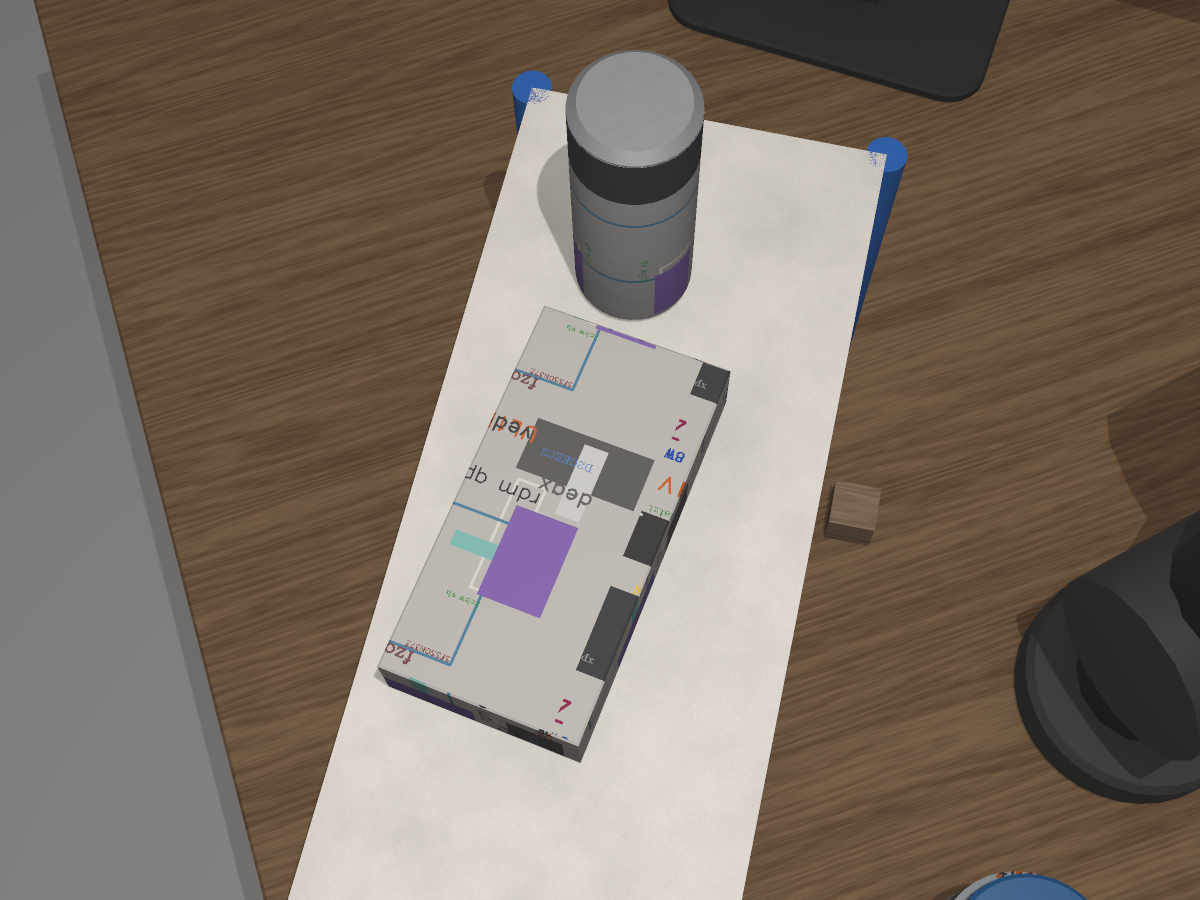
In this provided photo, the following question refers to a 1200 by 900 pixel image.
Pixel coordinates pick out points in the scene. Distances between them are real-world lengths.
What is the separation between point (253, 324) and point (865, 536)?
399 millimetres

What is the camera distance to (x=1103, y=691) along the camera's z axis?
2.525 feet

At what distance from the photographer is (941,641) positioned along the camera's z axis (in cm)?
88.9

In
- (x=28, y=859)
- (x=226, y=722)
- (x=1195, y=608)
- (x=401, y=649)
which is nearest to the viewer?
(x=401, y=649)

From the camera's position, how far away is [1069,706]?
0.84 meters

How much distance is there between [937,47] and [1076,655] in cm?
42.3

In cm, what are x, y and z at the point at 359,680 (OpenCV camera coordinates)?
(-9.9, 9.5, 64.2)

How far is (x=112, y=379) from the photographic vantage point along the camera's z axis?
75.95 inches

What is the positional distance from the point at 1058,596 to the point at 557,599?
367 millimetres

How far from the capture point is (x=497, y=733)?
63.3cm

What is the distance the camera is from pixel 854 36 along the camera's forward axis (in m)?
1.04

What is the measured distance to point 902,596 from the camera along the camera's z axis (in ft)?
2.95

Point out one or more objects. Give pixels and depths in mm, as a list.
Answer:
- block [852,512]: 891 mm
- box [557,533]: 629 mm

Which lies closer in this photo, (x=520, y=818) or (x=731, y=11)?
(x=520, y=818)

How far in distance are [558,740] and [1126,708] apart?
1.022 feet

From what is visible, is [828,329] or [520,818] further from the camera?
[828,329]

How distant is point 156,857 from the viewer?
1.71m

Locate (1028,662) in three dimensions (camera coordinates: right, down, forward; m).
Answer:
(0.235, 0.116, 0.851)
